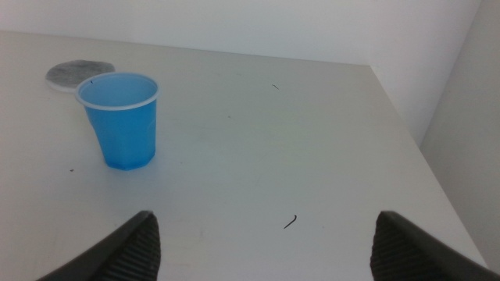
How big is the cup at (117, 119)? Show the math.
Actual span ~ 9.3 cm
Opposite edges: (117, 72), (117, 168)
Span in pixels = 168 - 72 = 96 px
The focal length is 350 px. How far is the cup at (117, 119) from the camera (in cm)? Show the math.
Distance = focal length * actual span / span in pixels = 350 * 9.3 / 96 = 33.9 cm
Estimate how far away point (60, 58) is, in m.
0.529
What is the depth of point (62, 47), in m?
0.563
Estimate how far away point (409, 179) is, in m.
0.380
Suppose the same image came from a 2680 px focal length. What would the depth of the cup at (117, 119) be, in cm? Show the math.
Distance = focal length * actual span / span in pixels = 2680 * 9.3 / 96 = 259.6 cm
